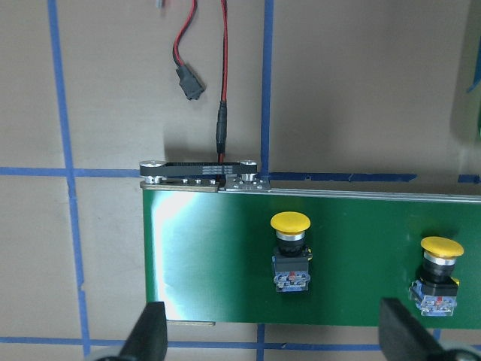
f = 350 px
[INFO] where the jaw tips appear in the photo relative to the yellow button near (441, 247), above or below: below
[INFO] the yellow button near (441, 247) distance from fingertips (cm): 26.6
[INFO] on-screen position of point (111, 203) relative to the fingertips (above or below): above
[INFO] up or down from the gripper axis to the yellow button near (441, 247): down
